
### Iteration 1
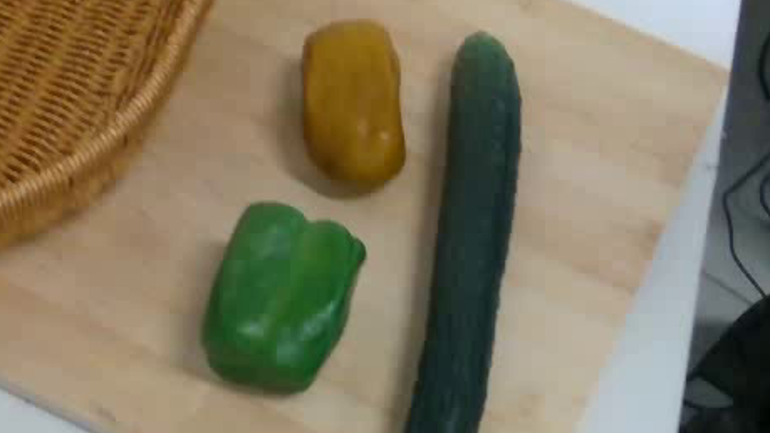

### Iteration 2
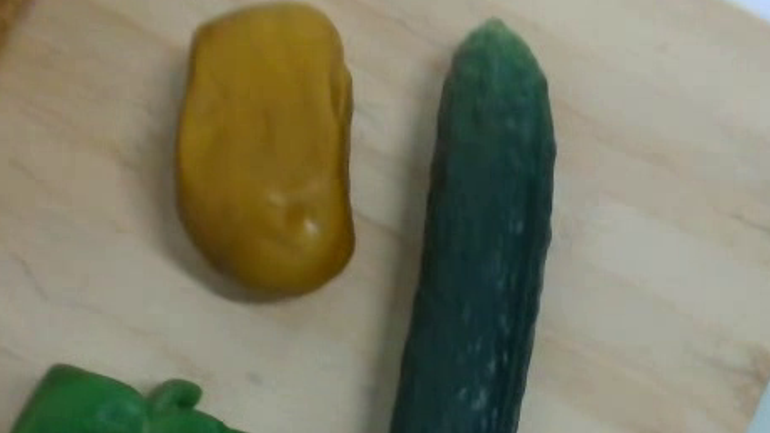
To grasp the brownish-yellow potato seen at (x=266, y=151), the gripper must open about 2.0 inches.
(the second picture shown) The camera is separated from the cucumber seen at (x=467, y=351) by 11.4 inches.
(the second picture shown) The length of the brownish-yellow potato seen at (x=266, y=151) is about 3.5 inches.
